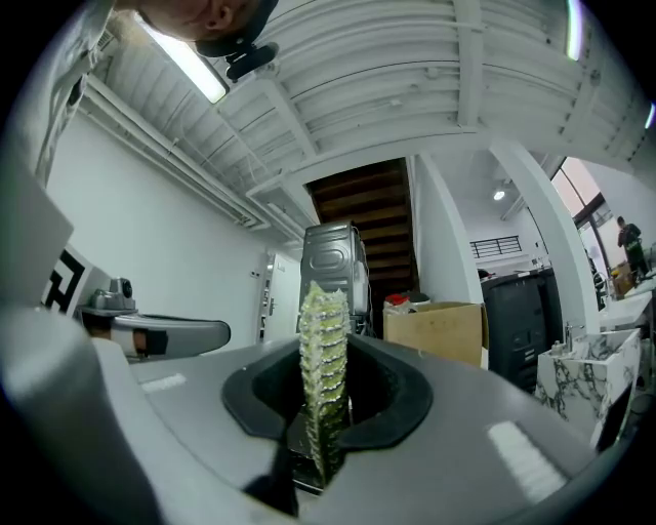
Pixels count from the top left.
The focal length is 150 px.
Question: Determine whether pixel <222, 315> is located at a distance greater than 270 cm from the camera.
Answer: No.

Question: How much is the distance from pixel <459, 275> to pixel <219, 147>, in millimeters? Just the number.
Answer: 2814

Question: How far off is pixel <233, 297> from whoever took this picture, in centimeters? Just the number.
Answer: 216

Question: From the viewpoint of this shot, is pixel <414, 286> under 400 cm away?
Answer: Yes.

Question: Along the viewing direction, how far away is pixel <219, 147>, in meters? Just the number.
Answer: 1.44

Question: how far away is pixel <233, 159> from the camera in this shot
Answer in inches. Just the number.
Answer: 65

